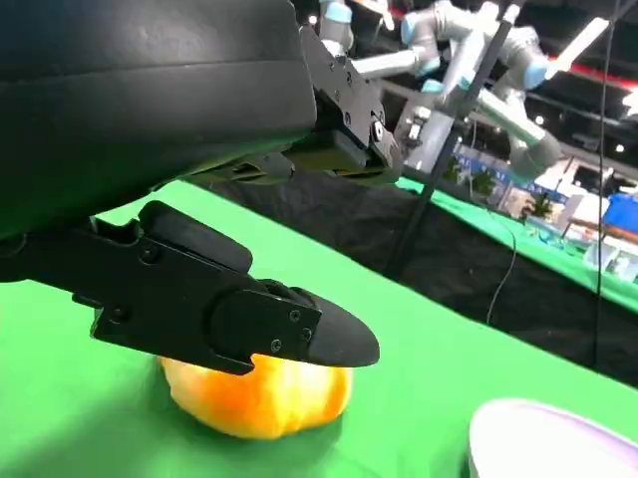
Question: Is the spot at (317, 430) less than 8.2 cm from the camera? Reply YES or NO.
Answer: NO

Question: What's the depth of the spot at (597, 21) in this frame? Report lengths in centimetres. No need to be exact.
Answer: Around 470 cm.

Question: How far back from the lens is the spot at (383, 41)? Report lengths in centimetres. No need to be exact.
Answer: I'd say 597 cm.

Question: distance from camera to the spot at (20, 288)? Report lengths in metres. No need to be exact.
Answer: I'd say 0.22 m.

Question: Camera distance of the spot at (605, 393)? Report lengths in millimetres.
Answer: 406 mm from the camera.

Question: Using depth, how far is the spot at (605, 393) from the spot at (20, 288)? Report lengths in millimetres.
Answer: About 521 mm apart.

